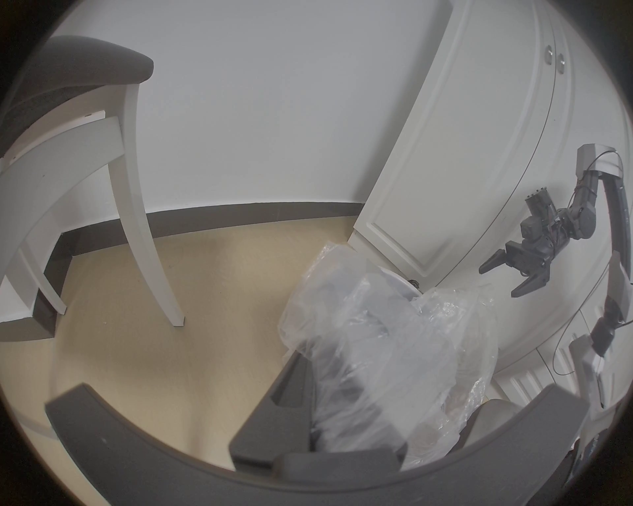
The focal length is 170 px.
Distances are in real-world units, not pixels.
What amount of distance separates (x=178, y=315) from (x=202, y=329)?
6.2 centimetres

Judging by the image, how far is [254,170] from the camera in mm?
516

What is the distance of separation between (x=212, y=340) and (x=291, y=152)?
60.9 centimetres

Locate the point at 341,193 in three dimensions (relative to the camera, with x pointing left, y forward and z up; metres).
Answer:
(-0.123, 0.842, 0.310)

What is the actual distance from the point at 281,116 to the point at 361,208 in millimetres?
742

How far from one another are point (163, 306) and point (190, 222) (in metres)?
0.348

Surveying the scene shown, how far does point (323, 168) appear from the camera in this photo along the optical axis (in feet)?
2.205

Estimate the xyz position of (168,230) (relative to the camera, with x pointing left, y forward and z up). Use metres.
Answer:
(0.489, 0.448, 0.077)

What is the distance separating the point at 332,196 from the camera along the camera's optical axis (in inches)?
32.45

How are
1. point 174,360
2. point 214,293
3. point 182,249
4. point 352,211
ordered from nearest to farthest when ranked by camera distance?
1. point 174,360
2. point 214,293
3. point 182,249
4. point 352,211

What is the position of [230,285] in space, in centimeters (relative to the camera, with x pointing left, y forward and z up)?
(23.3, 42.7, -8.6)

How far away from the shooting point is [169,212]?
16.46 inches

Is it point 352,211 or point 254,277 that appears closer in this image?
point 254,277

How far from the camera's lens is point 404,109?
63.1 cm

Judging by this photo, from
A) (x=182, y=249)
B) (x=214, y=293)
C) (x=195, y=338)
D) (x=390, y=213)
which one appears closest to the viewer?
(x=195, y=338)

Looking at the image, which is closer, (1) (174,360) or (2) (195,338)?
(1) (174,360)

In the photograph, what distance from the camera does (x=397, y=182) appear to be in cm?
53.2

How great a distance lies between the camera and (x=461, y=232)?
15.89 inches

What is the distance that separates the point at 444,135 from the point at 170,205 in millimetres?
863

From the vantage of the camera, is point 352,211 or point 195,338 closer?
point 195,338

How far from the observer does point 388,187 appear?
56.0 centimetres

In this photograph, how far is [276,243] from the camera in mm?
621

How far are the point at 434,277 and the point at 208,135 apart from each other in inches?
31.66
